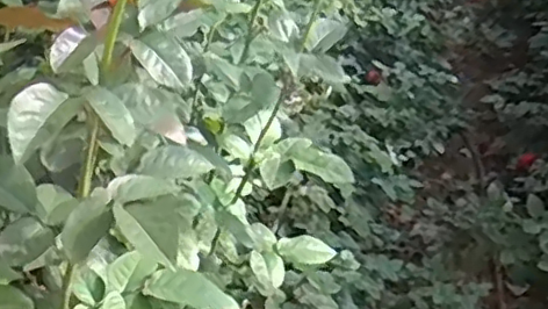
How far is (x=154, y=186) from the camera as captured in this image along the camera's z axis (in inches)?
15.19

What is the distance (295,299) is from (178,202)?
764 millimetres

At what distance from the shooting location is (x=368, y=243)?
1.785 m

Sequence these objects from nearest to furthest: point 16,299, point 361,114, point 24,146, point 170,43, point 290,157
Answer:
point 24,146 → point 170,43 → point 16,299 → point 290,157 → point 361,114

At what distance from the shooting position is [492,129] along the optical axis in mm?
2705

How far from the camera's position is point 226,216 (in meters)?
0.677

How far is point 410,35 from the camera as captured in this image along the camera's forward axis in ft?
8.659

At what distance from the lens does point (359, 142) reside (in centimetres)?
197.1

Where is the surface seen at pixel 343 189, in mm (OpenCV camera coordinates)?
(162, 87, 1793)

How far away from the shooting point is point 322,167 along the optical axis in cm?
64.7

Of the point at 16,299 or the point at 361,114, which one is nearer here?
the point at 16,299

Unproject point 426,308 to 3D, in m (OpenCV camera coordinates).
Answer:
(0.337, 0.351, 1.693)

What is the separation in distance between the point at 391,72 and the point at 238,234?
1.831 metres

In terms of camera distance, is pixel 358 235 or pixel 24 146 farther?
pixel 358 235

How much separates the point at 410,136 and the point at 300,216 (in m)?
0.669

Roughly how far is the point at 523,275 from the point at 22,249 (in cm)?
137.1

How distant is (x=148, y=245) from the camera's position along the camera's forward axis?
0.329m

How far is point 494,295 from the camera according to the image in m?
2.168

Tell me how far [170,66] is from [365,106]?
2004 millimetres

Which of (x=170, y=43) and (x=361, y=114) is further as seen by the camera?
(x=361, y=114)

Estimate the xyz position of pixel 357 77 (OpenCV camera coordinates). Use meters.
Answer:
(0.271, -0.264, 2.480)

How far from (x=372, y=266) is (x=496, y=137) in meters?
1.235

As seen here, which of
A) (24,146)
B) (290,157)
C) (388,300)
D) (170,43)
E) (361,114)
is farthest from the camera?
(361,114)
